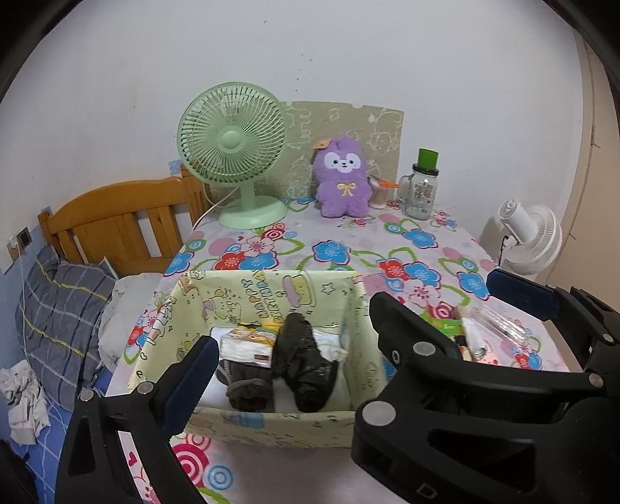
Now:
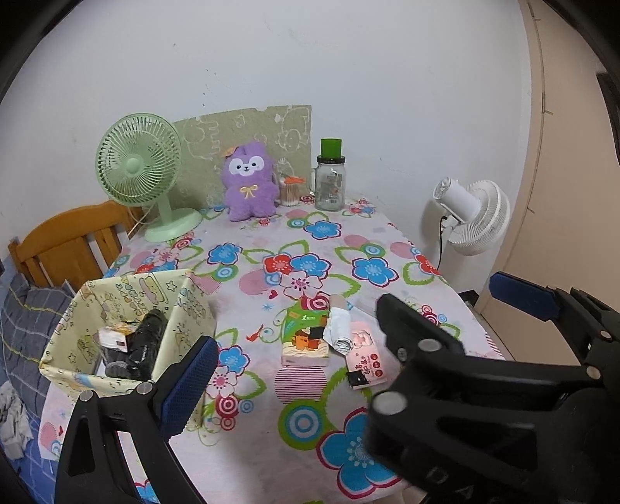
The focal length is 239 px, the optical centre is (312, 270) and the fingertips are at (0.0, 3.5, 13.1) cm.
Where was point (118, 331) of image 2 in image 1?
[258, 341]
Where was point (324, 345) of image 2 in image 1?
[467, 352]
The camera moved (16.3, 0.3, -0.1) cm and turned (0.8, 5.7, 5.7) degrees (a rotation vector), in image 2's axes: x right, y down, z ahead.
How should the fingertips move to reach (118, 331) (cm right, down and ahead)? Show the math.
Same point in image 1: (258, 341)
Lens distortion: too large to triangulate
Depth ≈ 20.4 cm
Right of the camera ≈ -22.6 cm
Down from the camera ≈ 7.0 cm
Offset = (right, down, depth) − fingertips = (-22.6, 7.0, 20.4) − (0.0, 3.5, 13.1) = (-22.6, 3.5, 7.3) cm
Between the fingers? no
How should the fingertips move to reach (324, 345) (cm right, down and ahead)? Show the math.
Same point in image 1: (467, 352)
Lens distortion: too large to triangulate
Depth ≈ 25.5 cm
Right of the camera ≈ 1.4 cm
Down from the camera ≈ 8.2 cm
Offset = (right, down, depth) − fingertips = (1.4, 8.2, 25.5) − (0.0, 3.5, 13.1) = (1.4, 4.7, 12.4) cm
Between the fingers? no
